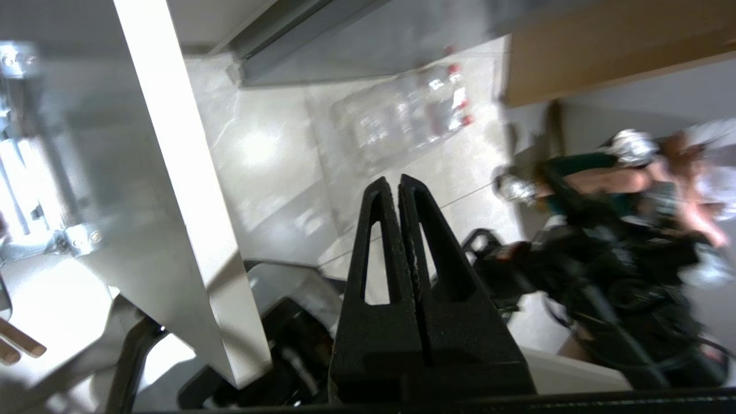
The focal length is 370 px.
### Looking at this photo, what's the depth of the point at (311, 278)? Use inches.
about 31.7 in

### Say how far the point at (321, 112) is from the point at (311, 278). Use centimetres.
about 58.9 cm

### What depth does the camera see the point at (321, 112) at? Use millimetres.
about 1179 mm

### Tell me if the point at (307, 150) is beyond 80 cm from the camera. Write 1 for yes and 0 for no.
1

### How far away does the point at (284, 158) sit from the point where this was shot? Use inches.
about 42.2 in

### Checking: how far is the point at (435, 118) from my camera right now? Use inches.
about 51.8 in

